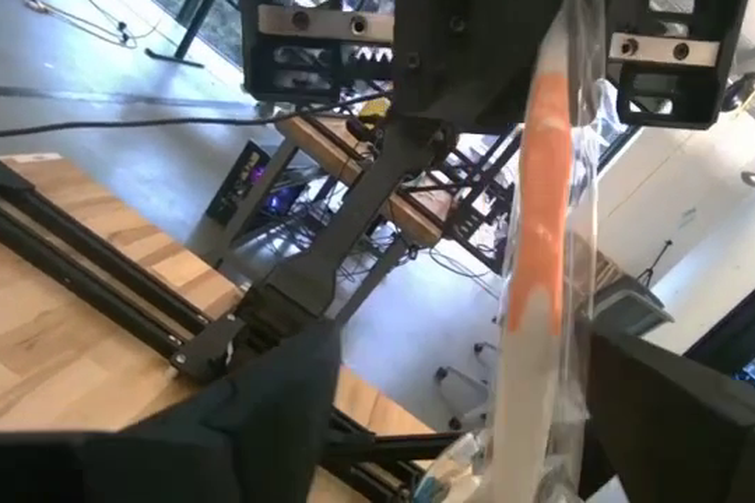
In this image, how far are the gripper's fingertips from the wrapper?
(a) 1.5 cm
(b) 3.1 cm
b
